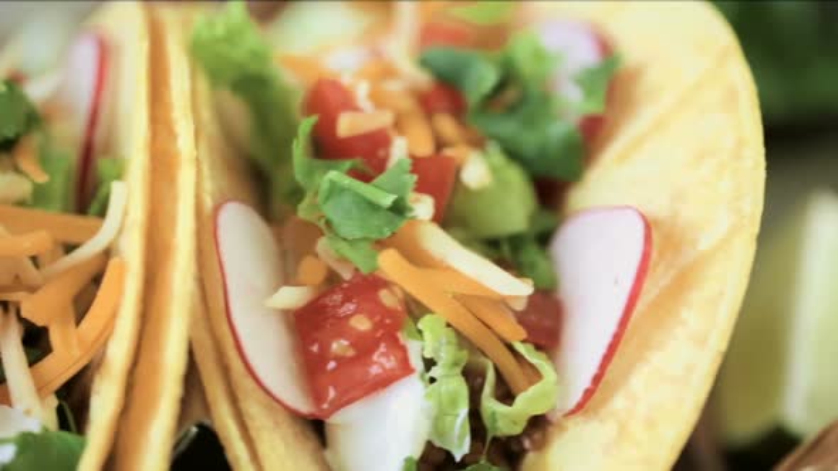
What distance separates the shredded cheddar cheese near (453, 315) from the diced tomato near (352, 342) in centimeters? approximately 1.4 centimetres
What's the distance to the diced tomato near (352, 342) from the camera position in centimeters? approximately 20.8 centimetres
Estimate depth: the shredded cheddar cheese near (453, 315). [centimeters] approximately 20.7 centimetres
